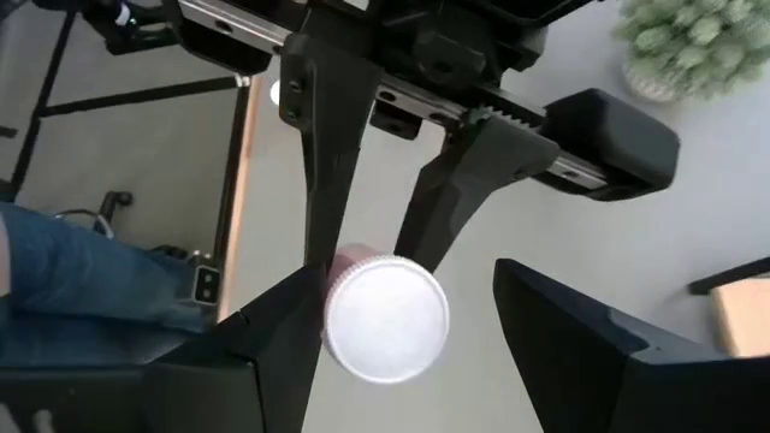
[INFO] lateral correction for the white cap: Left: 1 cm.
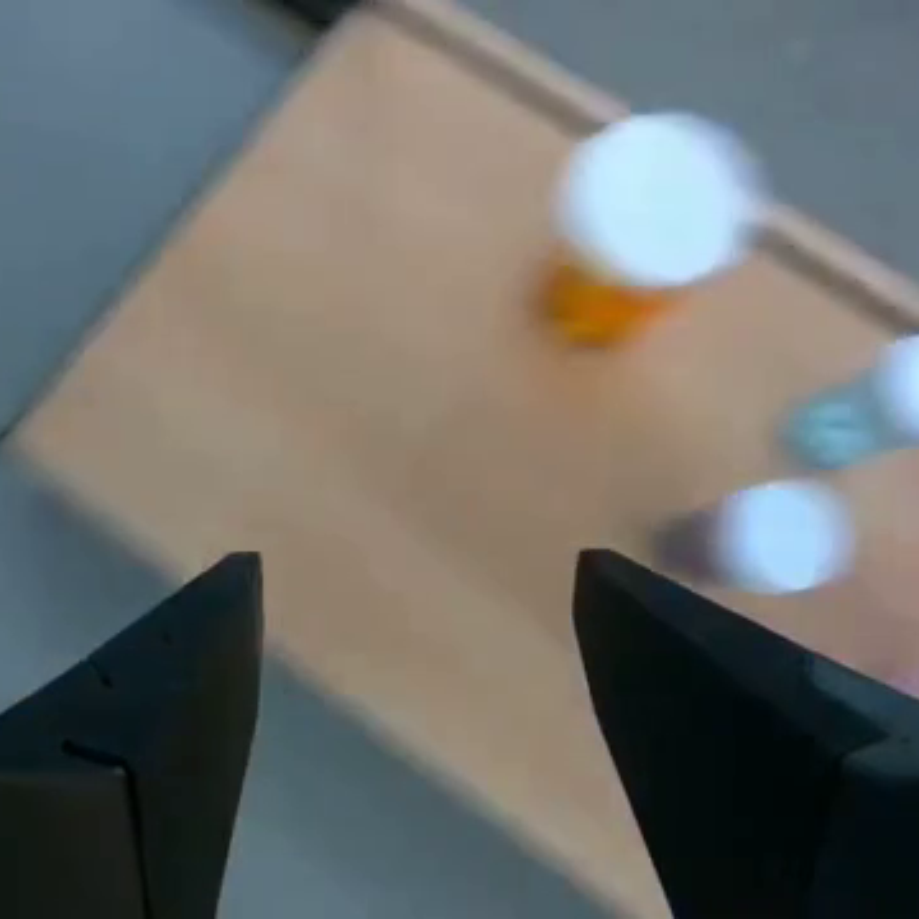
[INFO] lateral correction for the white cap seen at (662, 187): Right: 6 cm.
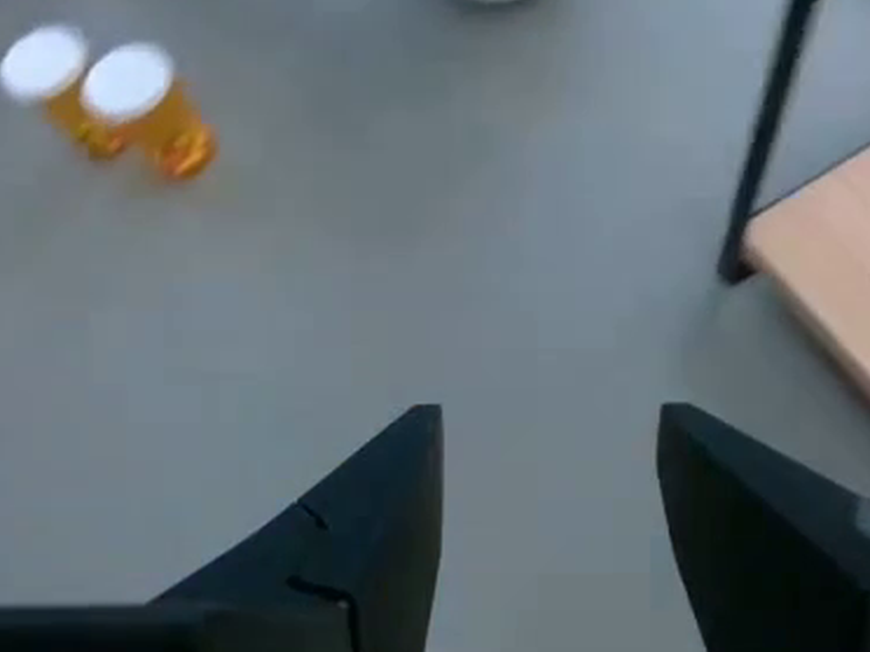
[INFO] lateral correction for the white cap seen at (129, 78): Left: 20 cm.
